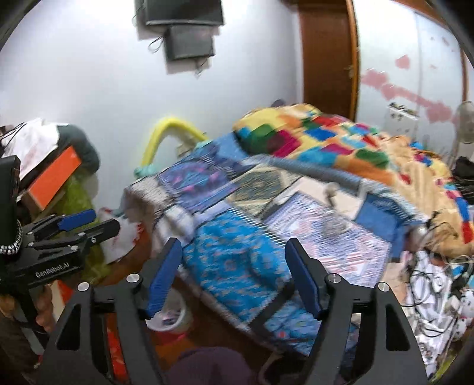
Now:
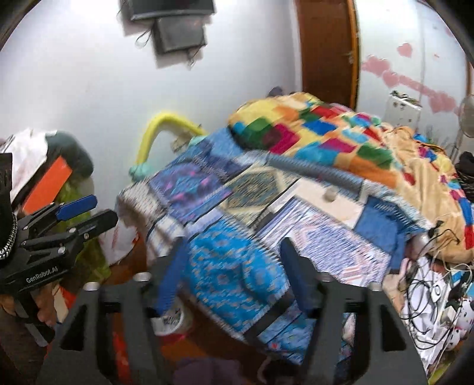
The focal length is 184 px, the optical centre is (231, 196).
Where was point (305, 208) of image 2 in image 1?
[308, 201]
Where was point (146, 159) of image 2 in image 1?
[151, 161]
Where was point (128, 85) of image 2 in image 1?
[138, 87]
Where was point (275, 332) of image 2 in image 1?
[282, 319]
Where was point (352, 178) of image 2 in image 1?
[351, 177]
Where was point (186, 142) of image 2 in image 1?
[191, 148]
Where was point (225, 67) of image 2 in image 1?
[231, 78]
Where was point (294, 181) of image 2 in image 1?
[297, 179]
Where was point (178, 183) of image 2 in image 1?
[187, 177]
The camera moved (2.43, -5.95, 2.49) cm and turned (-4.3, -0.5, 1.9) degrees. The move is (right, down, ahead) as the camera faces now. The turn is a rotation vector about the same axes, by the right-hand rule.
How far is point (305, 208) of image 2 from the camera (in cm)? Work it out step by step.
Same point in image 1: (308, 201)
Lens distortion: too large to triangulate
Estimated depth ≈ 44.9 cm
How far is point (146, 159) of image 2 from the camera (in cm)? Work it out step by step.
Same point in image 1: (151, 161)
Lens distortion: too large to triangulate
Estimated depth ≈ 115.8 cm
